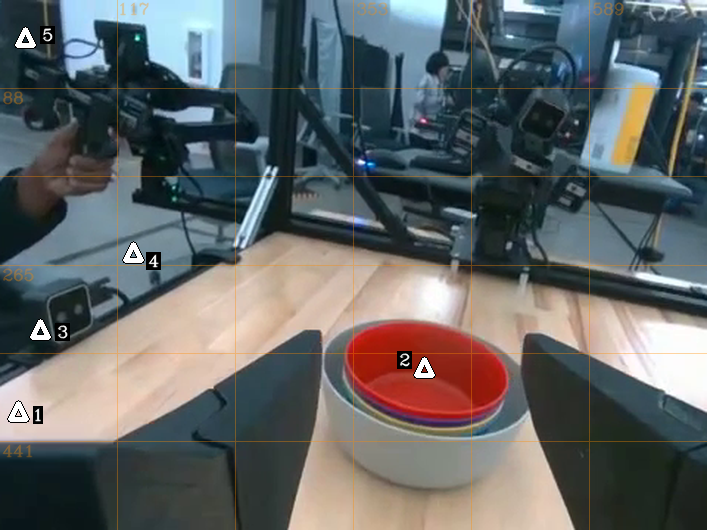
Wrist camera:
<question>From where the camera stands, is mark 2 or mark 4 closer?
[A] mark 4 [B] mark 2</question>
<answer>B</answer>
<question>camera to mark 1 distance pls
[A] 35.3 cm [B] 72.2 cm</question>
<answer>A</answer>
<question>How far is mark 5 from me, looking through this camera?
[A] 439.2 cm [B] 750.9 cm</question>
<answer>A</answer>
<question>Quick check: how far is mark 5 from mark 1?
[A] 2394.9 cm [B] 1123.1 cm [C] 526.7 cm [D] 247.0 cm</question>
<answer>C</answer>
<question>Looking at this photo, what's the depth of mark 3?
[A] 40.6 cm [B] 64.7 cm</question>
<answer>A</answer>
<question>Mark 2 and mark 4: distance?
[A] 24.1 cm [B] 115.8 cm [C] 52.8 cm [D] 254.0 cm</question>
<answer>D</answer>
